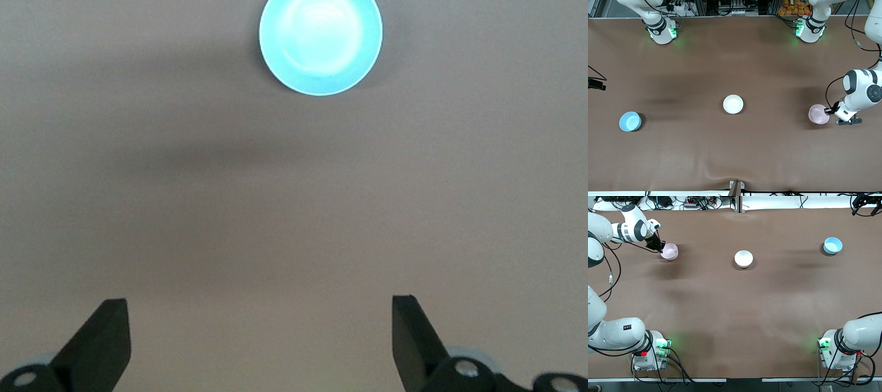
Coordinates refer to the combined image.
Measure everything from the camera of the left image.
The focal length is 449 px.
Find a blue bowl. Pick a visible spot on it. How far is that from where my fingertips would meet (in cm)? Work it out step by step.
Where the fingertips would meet: at (261, 304), depth ≈ 16.4 cm
Blue bowl: at (321, 31), depth ≈ 47.5 cm
Ahead = object depth − fingertip depth = 47.5 − 16.4 = 31.1 cm
Right of the fingertips ≈ 4.4 cm
Down from the fingertips ≈ -17.6 cm
Total distance = √(ahead² + right² + down²) = √(31.1² + 4.4² + (-17.6)²) = 36.0 cm
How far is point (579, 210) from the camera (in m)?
0.53
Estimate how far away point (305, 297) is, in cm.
58.0
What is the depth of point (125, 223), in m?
0.56
